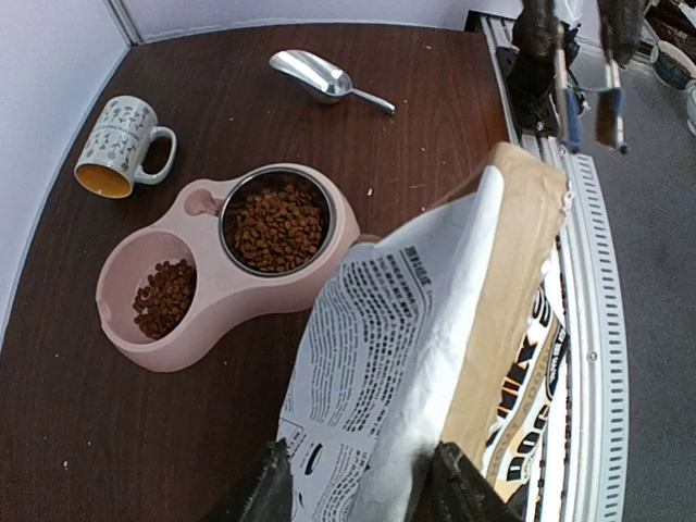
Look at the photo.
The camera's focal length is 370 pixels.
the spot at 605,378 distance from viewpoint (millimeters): 331
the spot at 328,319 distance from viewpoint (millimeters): 206
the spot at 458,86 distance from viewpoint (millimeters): 481
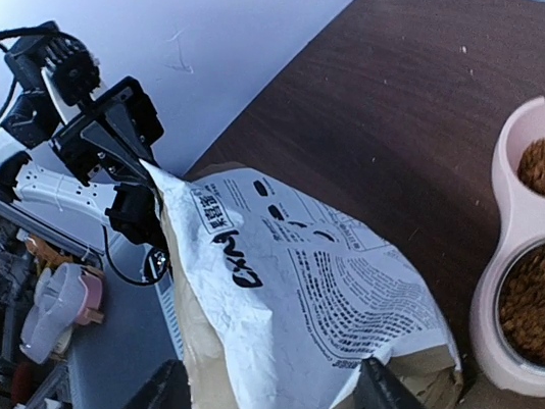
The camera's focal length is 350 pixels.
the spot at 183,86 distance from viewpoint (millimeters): 698
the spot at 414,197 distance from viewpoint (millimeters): 395
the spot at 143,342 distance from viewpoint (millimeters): 562
